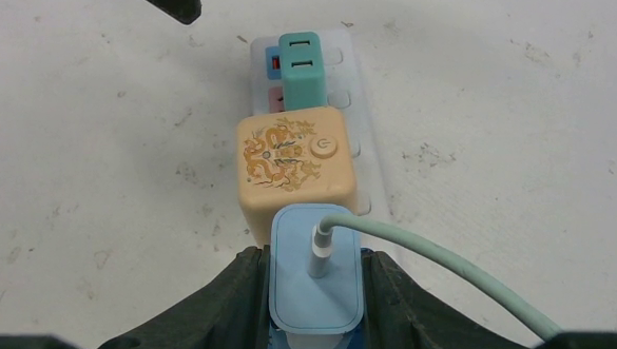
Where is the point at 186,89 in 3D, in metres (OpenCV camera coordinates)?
(-0.098, -0.068, 0.375)

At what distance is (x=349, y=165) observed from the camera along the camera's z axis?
21.9 cm

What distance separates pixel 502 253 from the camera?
0.927 ft

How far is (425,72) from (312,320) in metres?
0.293

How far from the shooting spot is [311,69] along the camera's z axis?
27.4 cm

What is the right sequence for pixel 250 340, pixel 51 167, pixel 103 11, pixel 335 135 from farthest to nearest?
pixel 103 11, pixel 51 167, pixel 335 135, pixel 250 340

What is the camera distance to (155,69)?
1.279ft

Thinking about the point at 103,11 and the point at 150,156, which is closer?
the point at 150,156

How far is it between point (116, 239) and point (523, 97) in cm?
31.5

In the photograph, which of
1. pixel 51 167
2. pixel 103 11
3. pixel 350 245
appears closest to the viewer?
pixel 350 245

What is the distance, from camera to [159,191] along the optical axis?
1.059 feet

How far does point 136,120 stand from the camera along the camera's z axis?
360 mm

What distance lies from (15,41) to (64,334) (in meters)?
0.283

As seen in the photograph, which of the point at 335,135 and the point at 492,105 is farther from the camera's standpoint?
the point at 492,105

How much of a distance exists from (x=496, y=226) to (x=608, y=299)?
7.7 centimetres

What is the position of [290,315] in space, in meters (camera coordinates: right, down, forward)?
(-0.005, 0.039, 0.124)

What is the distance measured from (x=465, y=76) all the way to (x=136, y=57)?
0.274 meters

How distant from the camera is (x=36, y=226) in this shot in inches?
12.33

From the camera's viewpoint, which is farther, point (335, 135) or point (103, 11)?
point (103, 11)

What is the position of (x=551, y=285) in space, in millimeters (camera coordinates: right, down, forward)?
(148, 67, 269)

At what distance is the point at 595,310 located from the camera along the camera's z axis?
259mm

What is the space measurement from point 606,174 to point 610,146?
0.085ft

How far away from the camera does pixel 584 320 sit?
257 mm
